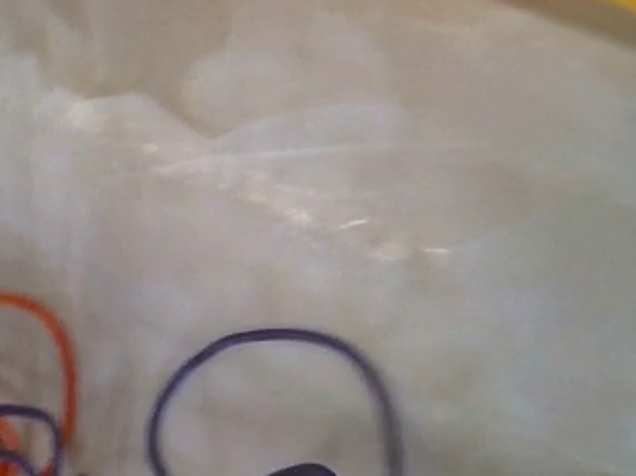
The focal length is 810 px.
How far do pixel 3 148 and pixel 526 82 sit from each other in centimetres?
9.5

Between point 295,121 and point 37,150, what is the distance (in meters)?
0.05

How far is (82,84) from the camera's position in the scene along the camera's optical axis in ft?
0.48

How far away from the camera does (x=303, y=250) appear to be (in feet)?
0.45

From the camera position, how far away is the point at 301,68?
13.6cm

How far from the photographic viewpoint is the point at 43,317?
146 millimetres

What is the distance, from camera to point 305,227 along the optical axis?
136 millimetres

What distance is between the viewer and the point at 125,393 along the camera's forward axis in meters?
0.14

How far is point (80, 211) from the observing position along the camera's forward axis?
0.15m

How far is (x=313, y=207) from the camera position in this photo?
5.33 inches

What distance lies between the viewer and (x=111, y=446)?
0.14 meters

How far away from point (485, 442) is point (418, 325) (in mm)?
20

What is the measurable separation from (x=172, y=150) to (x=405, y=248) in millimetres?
44

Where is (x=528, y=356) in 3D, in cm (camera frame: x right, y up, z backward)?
(3.1, -1.8, -12.7)

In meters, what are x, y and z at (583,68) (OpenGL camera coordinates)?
(0.039, 0.025, -0.126)

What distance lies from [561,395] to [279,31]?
0.241 ft

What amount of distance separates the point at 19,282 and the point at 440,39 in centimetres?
8.8

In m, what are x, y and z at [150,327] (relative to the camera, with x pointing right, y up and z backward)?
(-0.030, -0.016, -0.142)
